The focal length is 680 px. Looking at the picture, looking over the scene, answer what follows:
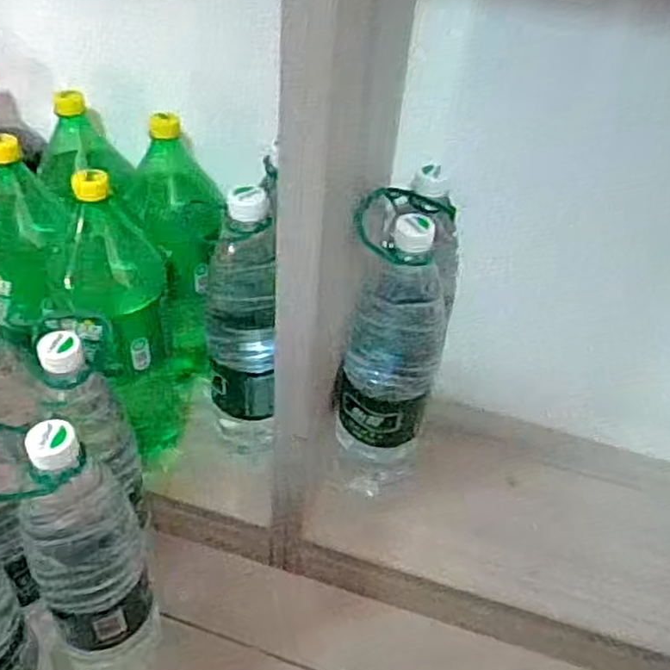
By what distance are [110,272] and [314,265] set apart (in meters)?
0.22

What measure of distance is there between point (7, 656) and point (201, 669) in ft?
0.69

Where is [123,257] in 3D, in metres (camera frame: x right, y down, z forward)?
(-0.184, -0.068, 0.590)

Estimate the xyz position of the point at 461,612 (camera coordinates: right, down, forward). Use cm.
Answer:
(12.6, 27.7, 68.6)

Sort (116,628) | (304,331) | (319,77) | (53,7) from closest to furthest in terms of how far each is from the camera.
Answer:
(319,77) < (304,331) < (116,628) < (53,7)

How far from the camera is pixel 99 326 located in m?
0.59

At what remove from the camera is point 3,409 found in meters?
0.58

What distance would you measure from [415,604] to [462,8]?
557mm

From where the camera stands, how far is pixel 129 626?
57.9 centimetres

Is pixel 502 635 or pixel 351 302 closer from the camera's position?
pixel 351 302

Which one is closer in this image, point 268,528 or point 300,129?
point 300,129

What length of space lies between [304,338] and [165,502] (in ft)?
1.07

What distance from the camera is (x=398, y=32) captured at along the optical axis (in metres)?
0.57

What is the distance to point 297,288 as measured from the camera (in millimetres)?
472

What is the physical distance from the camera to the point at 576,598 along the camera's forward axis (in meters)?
0.73

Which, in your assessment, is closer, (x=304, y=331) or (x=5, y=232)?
(x=304, y=331)

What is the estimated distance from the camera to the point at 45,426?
0.46 metres

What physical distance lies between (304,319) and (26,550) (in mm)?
282

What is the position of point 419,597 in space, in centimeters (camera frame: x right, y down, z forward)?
(8.5, 26.4, 69.2)

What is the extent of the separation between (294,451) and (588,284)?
46.6cm

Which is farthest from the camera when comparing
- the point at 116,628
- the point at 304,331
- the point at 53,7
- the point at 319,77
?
the point at 53,7

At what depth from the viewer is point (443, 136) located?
63.4 cm

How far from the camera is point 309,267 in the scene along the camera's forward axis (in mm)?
459
